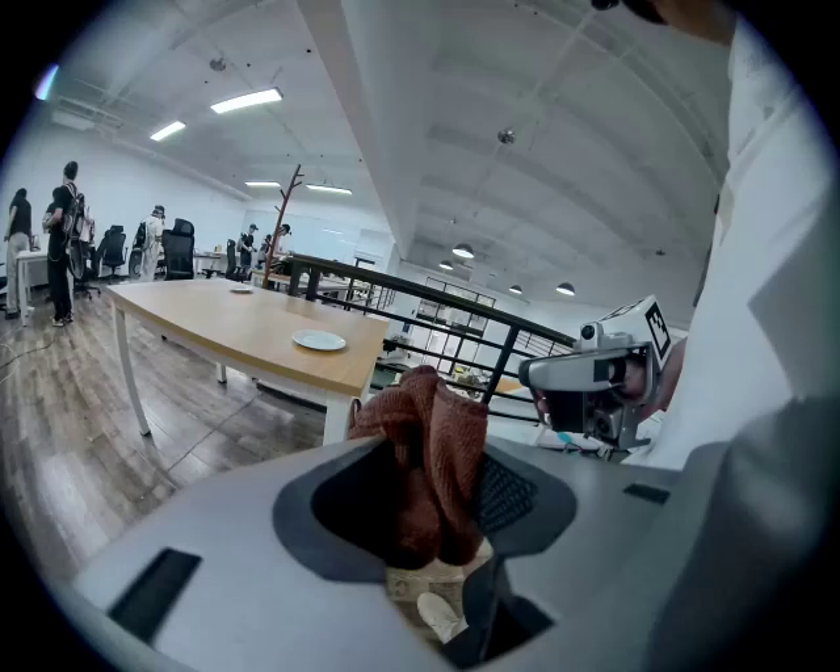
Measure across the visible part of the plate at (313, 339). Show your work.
Real size ≈ 15.7 cm
Edges: (292, 337), (346, 343)
Size in pixels = √((346 - 292)² + (343 - 337)²) = 54 px
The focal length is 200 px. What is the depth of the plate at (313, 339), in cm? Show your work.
Distance = focal length × real size / size in pixels = 200 × 15.7 / 54 = 58.1 cm
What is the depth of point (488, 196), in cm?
339.1
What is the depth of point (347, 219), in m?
4.660
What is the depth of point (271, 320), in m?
0.590
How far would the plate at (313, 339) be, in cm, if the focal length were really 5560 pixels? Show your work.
Distance = focal length × real size / size in pixels = 5560 × 15.7 / 54 = 1616.5 cm
